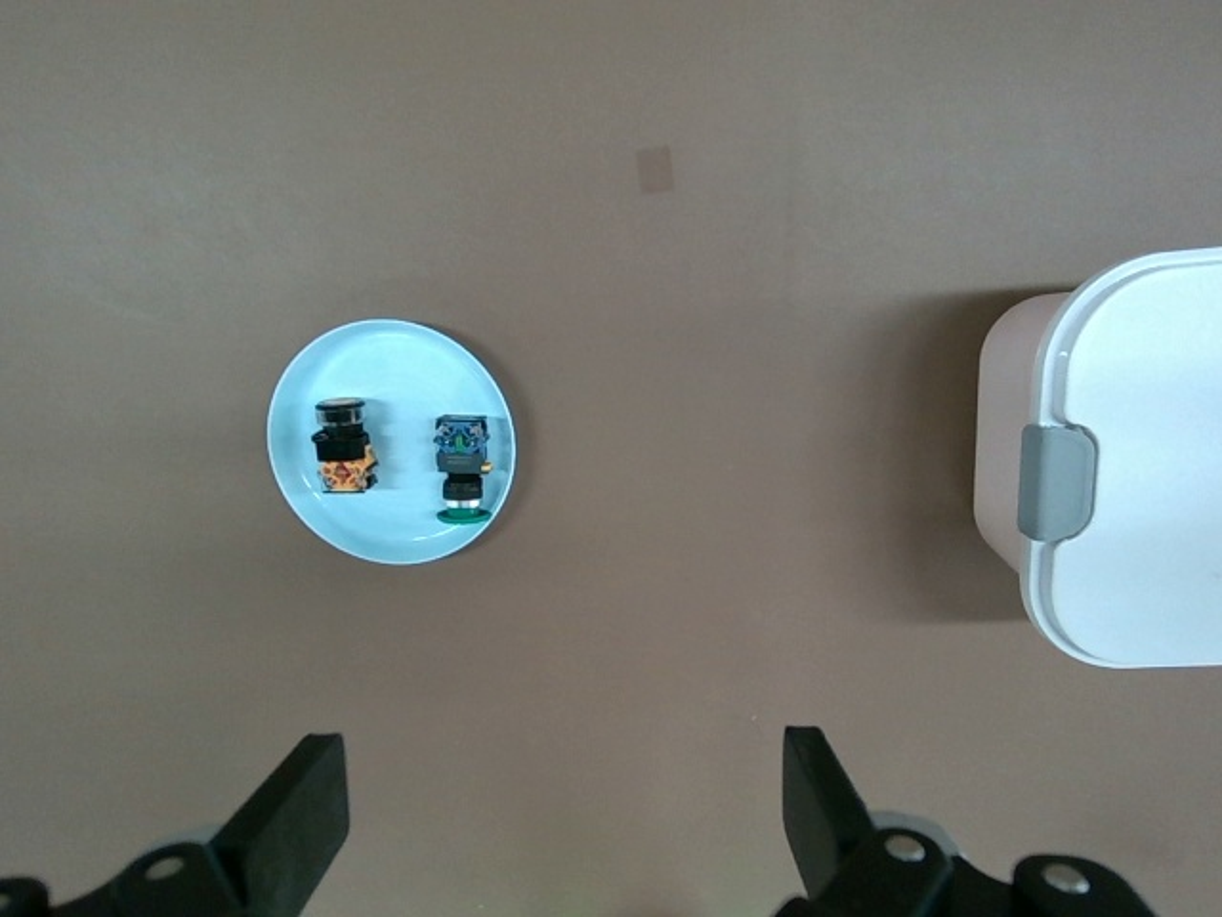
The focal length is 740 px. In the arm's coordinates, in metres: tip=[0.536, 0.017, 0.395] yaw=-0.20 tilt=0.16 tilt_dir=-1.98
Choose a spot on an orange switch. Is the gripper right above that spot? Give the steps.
Orange switch: pixel (342, 457)
Going straight down, the gripper lands at: (620, 421)
Offset right in the picture ≈ -0.201 m
Offset up in the picture ≈ -0.018 m
Picture right, in the arm's axes = (cos(yaw), sin(yaw)) = (cos(-0.20), sin(-0.20)) = (0.980, -0.199)
Picture up, in the arm's axes = (-sin(yaw), cos(yaw)) = (0.199, 0.980)
Move = offset right × picture right + offset up × picture up = -0.201 × (0.980, -0.199) + (-0.018) × (0.199, 0.980) = (-0.201, 0.022) m
New position = tip + move = (0.536, 0.017) + (-0.201, 0.022) = (0.335, 0.039) m
Length of the move = √((-0.201)² + 0.022²) = 0.202 m
Lined up (within 0.02 m)? 0.202 ≥ 0.02, so no
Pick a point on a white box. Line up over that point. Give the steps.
White box: pixel (1146, 461)
Going straight down, the gripper lands at: (620, 421)
Offset right in the picture ≈ 0.285 m
Offset up in the picture ≈ 0.003 m
Picture right, in the arm's axes = (cos(yaw), sin(yaw)) = (cos(-0.20), sin(-0.20)) = (0.980, -0.199)
Picture up, in the arm's axes = (-sin(yaw), cos(yaw)) = (0.199, 0.980)
Move = offset right × picture right + offset up × picture up = 0.285 × (0.980, -0.199) + 0.003 × (0.199, 0.980) = (0.280, -0.054) m
New position = tip + move = (0.536, 0.017) + (0.280, -0.054) = (0.816, -0.037) m
Length of the move = √(0.280² + (-0.054)²) = 0.285 m
Already lined up (within 0.02 m)? 0.285 ≥ 0.02, so no
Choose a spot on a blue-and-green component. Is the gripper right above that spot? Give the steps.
Blue-and-green component: pixel (461, 463)
Going straight down, the gripper lands at: (620, 421)
Offset right in the picture ≈ -0.115 m
Offset up in the picture ≈ -0.024 m
Picture right, in the arm's axes = (cos(yaw), sin(yaw)) = (cos(-0.20), sin(-0.20)) = (0.980, -0.199)
Picture up, in the arm's axes = (-sin(yaw), cos(yaw)) = (0.199, 0.980)
Move = offset right × picture right + offset up × picture up = -0.115 × (0.980, -0.199) + (-0.024) × (0.199, 0.980) = (-0.117, -0.001) m
New position = tip + move = (0.536, 0.017) + (-0.117, -0.001) = (0.419, 0.016) m
Length of the move = √((-0.117)² + (-0.001)²) = 0.117 m
Lined up (within 0.02 m)? 0.117 ≥ 0.02, so no
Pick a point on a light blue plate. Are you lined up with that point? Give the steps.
Light blue plate: pixel (390, 365)
Going straight down, the gripper lands at: (620, 421)
Offset right in the picture ≈ -0.171 m
Offset up in the picture ≈ 0.044 m
Picture right, in the arm's axes = (cos(yaw), sin(yaw)) = (cos(-0.20), sin(-0.20)) = (0.980, -0.199)
Picture up, in the arm's axes = (-sin(yaw), cos(yaw)) = (0.199, 0.980)
Move = offset right × picture right + offset up × picture up = -0.171 × (0.980, -0.199) + 0.044 × (0.199, 0.980) = (-0.159, 0.077) m
New position = tip + move = (0.536, 0.017) + (-0.159, 0.077) = (0.377, 0.094) m
Length of the move = √((-0.159)² + 0.077²) = 0.177 m
Lined up (within 0.02 m)? 0.177 ≥ 0.02, so no
